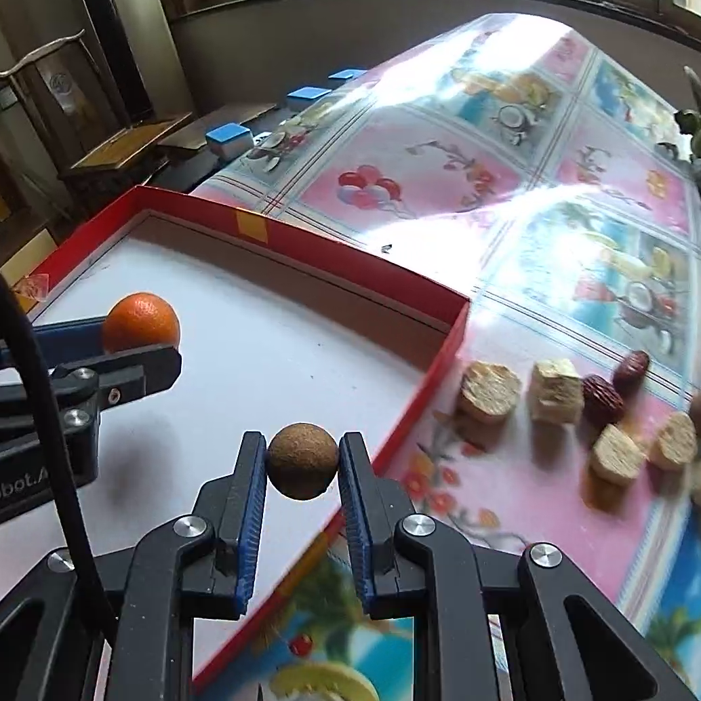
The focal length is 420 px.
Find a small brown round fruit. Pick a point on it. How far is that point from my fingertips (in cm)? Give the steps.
Where the fingertips would meet: pixel (298, 457), depth ≈ 12.9 cm
Small brown round fruit: pixel (300, 457), depth ≈ 11.4 cm
Forward = object depth − fingertip depth = 11.4 − 12.9 = -1.5 cm
Right of the fingertips ≈ 0.0 cm
Down from the fingertips ≈ -0.4 cm
Distance = √(forward² + right² + down²) = √((-1.5)² + 0.0² + (-0.4)²) = 1.6 cm
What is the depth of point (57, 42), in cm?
109.7
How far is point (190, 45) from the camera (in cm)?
152.8
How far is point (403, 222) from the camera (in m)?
0.268
